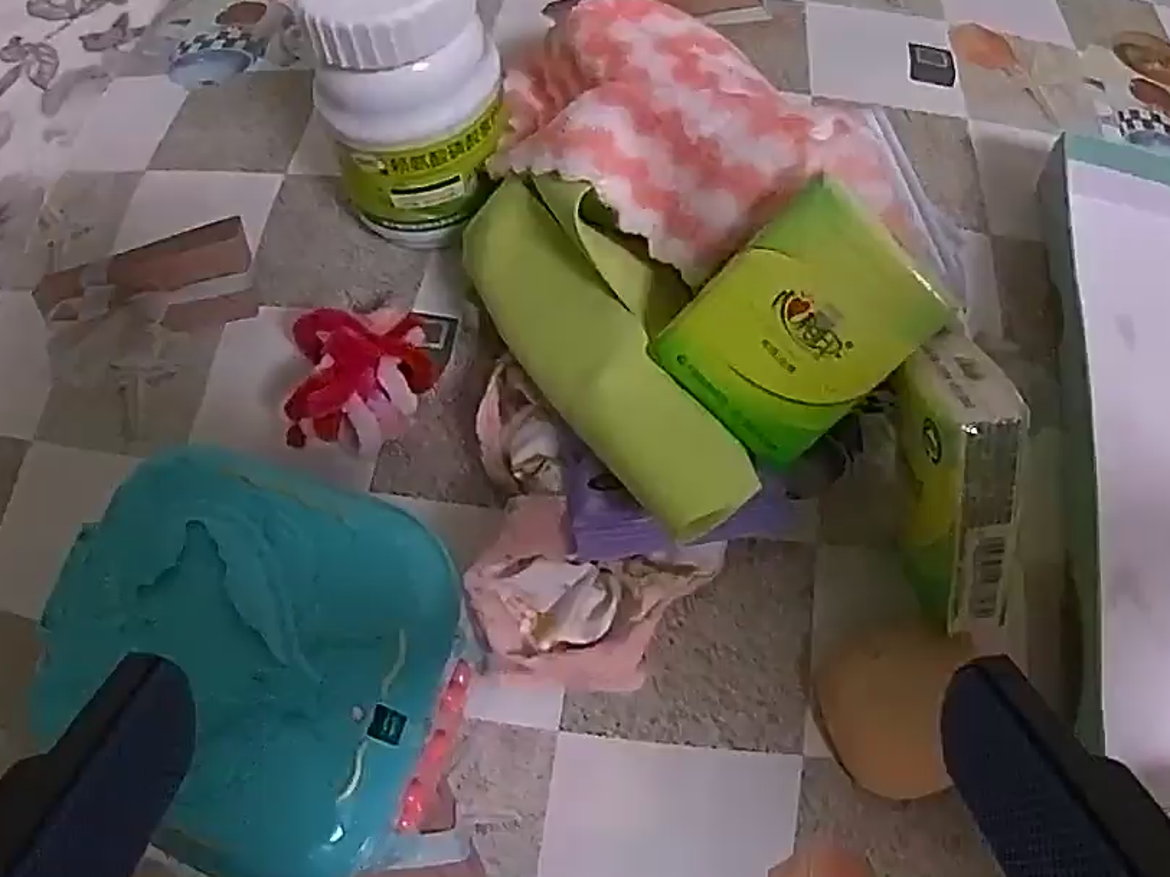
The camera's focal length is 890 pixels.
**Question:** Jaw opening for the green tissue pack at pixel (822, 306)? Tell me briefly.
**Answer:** 0.062 m

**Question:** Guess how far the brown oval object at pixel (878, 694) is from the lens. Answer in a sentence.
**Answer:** The brown oval object at pixel (878, 694) sits about 0.217 m away.

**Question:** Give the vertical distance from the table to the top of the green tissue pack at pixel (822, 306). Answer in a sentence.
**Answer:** Its top is 0.084 m up.

